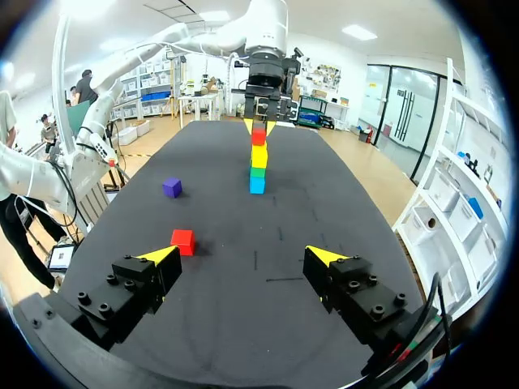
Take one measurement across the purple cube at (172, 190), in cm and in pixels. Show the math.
True size ~ 4.4 cm
Edges: (172, 177), (172, 198)
Apparent size = 198 - 177 = 21 px
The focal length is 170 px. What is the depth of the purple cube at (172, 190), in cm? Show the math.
Distance from the camera = focal length * true size / apparent size = 170 * 4.4 / 21 = 35.6 cm
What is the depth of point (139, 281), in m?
0.056
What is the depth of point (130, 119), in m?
3.760
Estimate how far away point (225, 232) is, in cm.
28.9
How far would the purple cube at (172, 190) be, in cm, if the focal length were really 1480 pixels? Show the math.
Distance from the camera = focal length * true size / apparent size = 1480 * 4.4 / 21 = 310.1 cm
